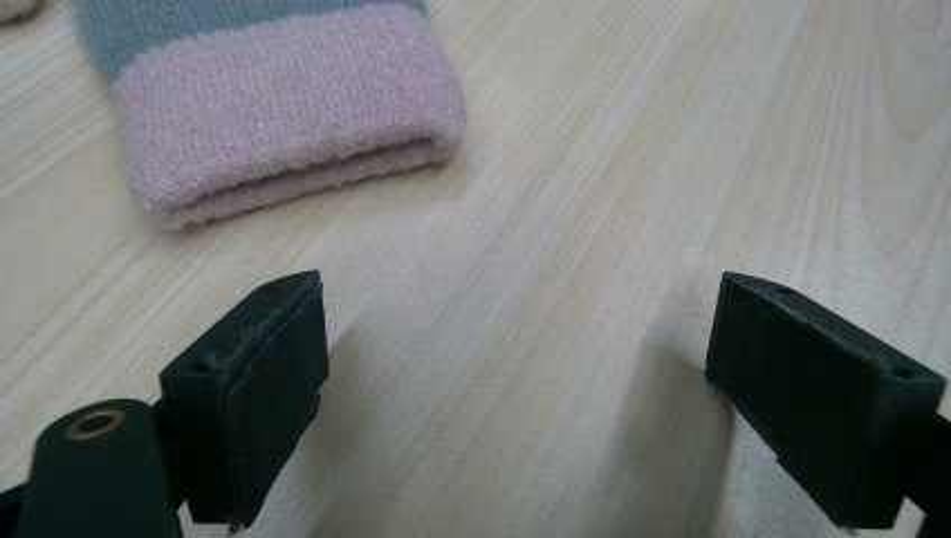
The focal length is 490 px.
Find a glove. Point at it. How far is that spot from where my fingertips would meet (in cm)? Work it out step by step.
Where the fingertips would meet: at (517, 301), depth: about 11.4 cm
Glove: at (288, 97), depth: about 11.5 cm
Forward = object depth - fingertip depth = 11.5 - 11.4 = 0.1 cm
Right of the fingertips: about -5.4 cm
Down from the fingertips: about -4.8 cm
Distance = sqrt(forward^2 + right^2 + down^2) = sqrt(0.1^2 + (-5.4)^2 + (-4.8)^2) = 7.2 cm
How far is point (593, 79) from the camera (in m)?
0.145
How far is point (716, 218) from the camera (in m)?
0.122
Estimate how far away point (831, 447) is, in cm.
6.6
